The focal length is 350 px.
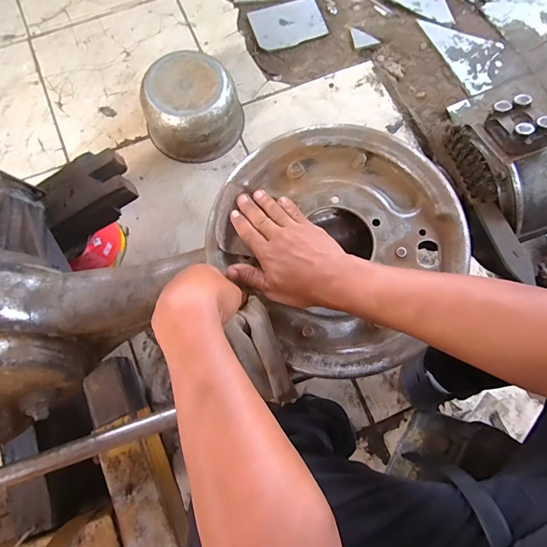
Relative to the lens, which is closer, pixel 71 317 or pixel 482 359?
pixel 482 359

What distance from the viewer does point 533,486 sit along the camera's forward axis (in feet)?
1.17

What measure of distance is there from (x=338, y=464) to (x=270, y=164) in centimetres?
34.3

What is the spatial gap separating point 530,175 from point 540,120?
0.06 m

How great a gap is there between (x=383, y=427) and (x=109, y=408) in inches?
20.30

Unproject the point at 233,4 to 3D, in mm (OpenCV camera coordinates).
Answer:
(-109, -726, 945)

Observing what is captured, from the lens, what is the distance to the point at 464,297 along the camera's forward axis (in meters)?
0.28

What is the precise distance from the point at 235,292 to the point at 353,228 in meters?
0.20

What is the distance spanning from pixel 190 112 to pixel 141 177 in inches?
7.91

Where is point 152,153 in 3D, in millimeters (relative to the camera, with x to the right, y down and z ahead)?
(-289, -288, 839)

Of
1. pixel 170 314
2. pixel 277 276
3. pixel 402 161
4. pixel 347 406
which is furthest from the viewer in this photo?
pixel 347 406

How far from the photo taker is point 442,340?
292 millimetres

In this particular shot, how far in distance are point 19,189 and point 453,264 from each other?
0.63 meters

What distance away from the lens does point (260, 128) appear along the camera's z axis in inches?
34.06

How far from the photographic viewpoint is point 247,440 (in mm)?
241

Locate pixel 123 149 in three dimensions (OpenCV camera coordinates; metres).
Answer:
(-0.357, -0.295, 0.831)

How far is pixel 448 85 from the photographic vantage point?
881 millimetres

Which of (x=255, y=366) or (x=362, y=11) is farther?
(x=362, y=11)

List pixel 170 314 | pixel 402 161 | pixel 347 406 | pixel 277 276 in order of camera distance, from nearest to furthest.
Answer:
pixel 170 314 < pixel 277 276 < pixel 402 161 < pixel 347 406

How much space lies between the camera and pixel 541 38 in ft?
3.04

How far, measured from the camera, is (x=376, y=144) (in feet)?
1.41

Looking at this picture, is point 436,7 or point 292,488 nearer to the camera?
point 292,488

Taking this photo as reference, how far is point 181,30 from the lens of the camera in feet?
3.03
